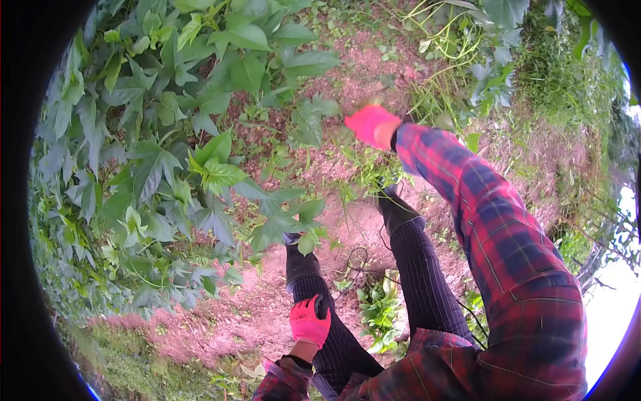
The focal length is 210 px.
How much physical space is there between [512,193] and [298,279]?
0.628 m

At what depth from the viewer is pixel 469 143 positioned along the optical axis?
0.479 m

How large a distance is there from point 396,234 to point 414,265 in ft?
0.577

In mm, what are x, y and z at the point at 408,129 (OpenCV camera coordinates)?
(116, -121, 329)

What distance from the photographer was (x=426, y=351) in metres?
0.206

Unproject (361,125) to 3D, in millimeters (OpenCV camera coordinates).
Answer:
(44, -163, 431)

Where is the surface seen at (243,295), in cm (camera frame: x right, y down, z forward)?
(-51.7, 51.2, 91.7)

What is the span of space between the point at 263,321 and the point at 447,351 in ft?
3.542

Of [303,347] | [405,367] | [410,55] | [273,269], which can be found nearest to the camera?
[405,367]

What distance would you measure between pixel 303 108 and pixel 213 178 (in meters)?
0.210

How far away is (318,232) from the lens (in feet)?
1.808

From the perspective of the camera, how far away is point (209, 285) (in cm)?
63.9

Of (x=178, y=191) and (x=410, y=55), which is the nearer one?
(x=178, y=191)

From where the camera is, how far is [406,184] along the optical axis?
892 millimetres

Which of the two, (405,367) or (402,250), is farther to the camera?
(402,250)

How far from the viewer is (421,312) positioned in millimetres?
395

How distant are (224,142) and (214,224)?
0.682ft

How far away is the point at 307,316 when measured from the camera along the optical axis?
1.334 ft

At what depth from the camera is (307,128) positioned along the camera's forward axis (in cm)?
37.3

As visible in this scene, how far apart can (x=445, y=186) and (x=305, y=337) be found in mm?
414

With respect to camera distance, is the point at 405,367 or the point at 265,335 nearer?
the point at 405,367

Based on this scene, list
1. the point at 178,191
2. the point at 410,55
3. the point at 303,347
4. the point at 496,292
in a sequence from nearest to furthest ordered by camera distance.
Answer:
the point at 496,292, the point at 178,191, the point at 303,347, the point at 410,55

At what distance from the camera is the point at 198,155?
0.245m
